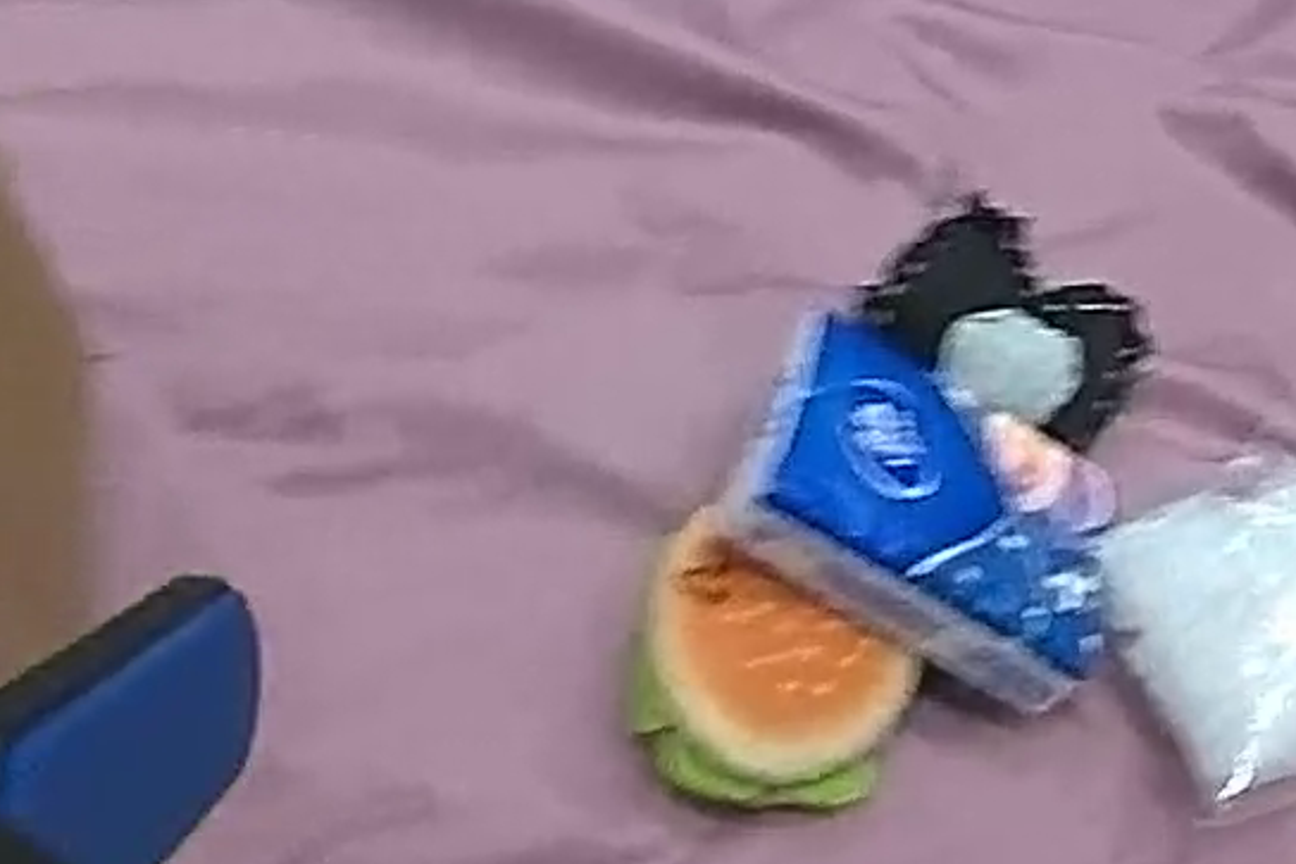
Q: With a barrier placed midway between the black plush near <1011, 339> and the burger-shaped plush near <773, 696>, which side of it in the image, left or right, would the arm reach to grab the burger-shaped plush near <773, 696>?
A: Left.
Q: Going by the picture, should the blue tissue pack be shifted right or left to make it more off-centre?
A: Right.
Q: Turned a quarter turn clockwise, would the burger-shaped plush near <773, 696> sit above the black plush near <1011, 339> in the picture?
A: Yes.
Q: Would the black plush near <1011, 339> have a smaller row number than the blue tissue pack in an image array where row 0 is the top?
A: Yes.
Q: Would the black plush near <1011, 339> have a bigger row number than the blue tissue pack in an image array where row 0 is the top?
A: No.
Q: Within the frame, could more equal-width items be lined up side by side to the right of the blue tissue pack than to its left?
A: No.
